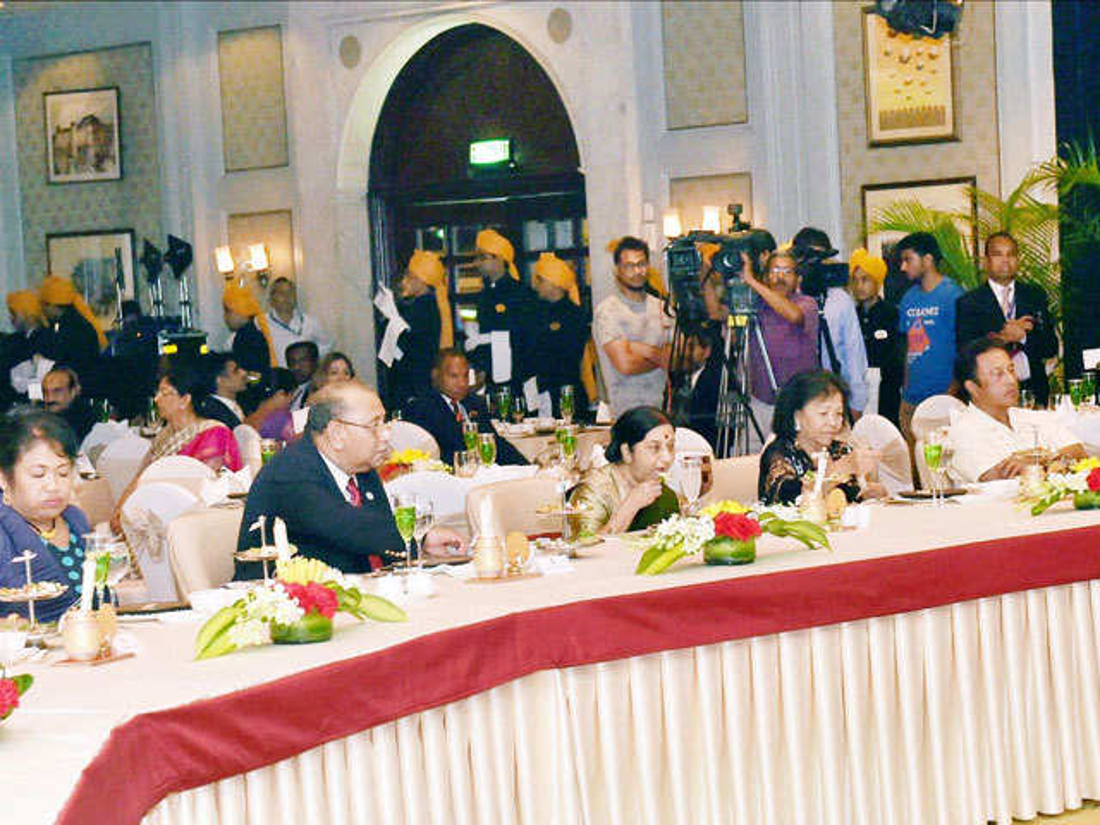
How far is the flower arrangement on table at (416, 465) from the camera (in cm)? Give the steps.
Endpoints: (380, 475), (445, 465)
Actual size: about 26.3 cm
Size in pixels = sqrt((445 - 380)^2 + (475 - 465)^2) = 66 px
Focal length: about 1880 px
Depth = focal length * actual size / size in pixels = 1880 * 26.3 / 66 = 749.2 cm
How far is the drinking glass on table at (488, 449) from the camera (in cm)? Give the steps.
Endpoints: (485, 432), (489, 466)
Actual size: about 14.0 cm
Size in pixels = sqrt((489 - 485)^2 + (466 - 432)^2) = 34 px
Depth = focal length * actual size / size in pixels = 1880 * 14.0 / 34 = 774.1 cm
